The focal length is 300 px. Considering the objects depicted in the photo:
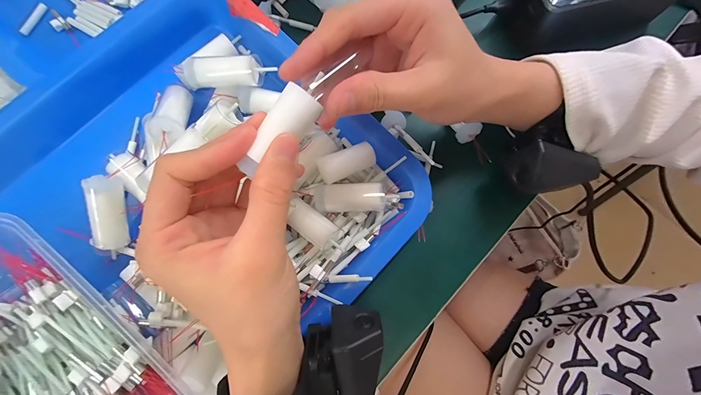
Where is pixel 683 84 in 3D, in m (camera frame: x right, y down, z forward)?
(0.219, -0.074, 0.194)

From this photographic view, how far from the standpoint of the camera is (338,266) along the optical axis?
0.707 ft

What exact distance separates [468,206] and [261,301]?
0.183 metres

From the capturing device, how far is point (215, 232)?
0.158 metres

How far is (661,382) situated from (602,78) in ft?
0.748

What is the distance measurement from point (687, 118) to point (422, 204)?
18.5cm

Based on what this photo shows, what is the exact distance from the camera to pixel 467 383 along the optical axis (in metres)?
0.393

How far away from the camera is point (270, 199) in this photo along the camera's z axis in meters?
0.129

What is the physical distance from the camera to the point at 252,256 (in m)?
0.125

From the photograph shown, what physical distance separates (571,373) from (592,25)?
1.003 feet

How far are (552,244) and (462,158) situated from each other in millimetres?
618

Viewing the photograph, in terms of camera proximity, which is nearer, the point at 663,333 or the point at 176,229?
the point at 176,229

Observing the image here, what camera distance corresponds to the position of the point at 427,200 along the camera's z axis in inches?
8.57

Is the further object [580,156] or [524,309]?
[524,309]

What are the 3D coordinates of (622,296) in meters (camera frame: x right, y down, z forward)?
(0.319, 0.115, 0.347)

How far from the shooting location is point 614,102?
0.606 feet

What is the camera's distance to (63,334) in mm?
173

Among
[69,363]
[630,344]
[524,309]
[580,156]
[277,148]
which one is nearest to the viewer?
[277,148]

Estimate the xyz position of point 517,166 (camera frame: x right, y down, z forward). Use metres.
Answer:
(0.114, -0.021, 0.202)

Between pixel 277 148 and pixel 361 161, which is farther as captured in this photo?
pixel 361 161

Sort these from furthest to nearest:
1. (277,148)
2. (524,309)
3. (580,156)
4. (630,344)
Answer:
(524,309), (630,344), (580,156), (277,148)

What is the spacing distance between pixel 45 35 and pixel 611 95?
0.420 metres

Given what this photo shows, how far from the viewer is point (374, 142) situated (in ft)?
0.729
